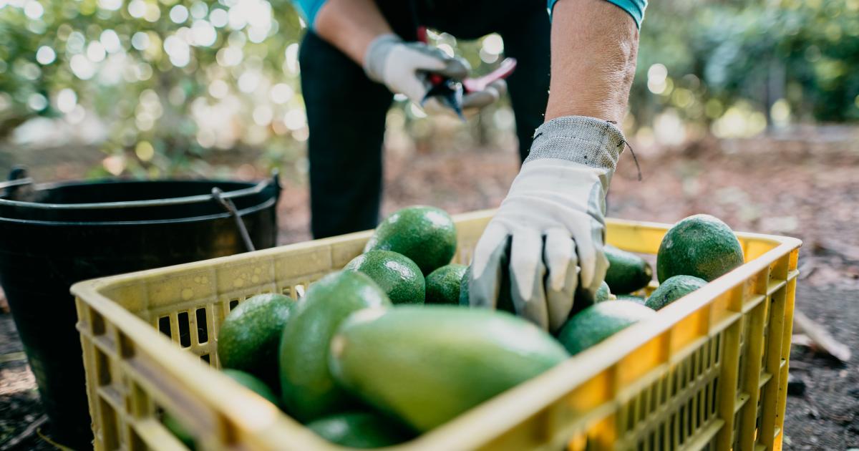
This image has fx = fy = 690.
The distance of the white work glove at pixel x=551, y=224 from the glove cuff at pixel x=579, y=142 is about 9 cm.
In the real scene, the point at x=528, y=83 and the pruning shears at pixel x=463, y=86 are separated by 13 cm, point to point.
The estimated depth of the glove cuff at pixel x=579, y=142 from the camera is 61 cm.
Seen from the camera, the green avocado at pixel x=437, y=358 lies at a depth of 39 cm.
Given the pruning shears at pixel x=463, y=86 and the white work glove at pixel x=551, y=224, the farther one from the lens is the pruning shears.
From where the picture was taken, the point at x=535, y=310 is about 52 cm away.
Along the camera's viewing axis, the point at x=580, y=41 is 63 cm out.
